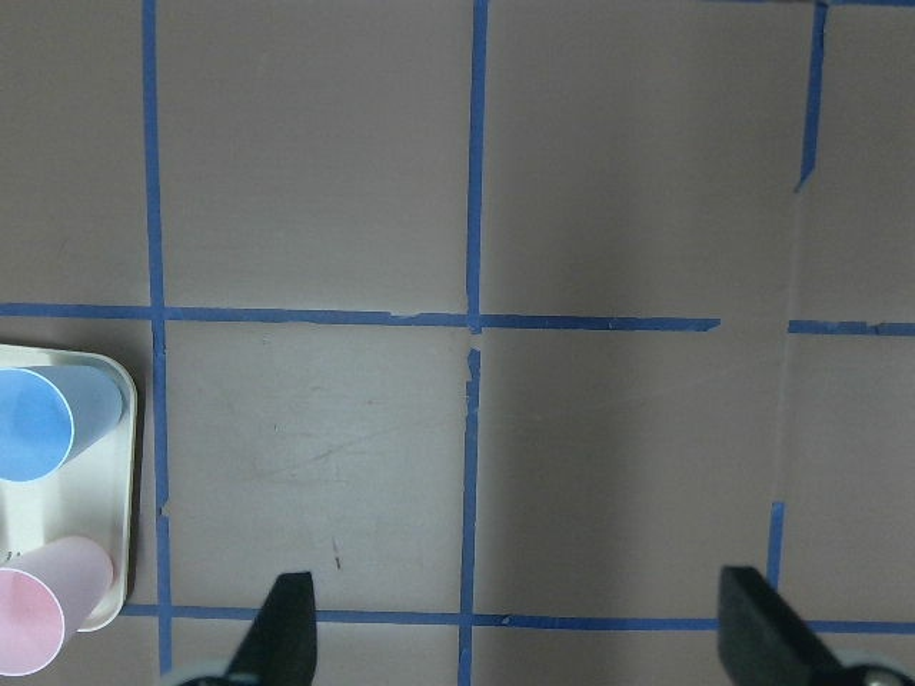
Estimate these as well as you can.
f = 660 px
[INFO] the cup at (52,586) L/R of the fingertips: left
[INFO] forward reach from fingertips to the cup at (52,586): 270 mm
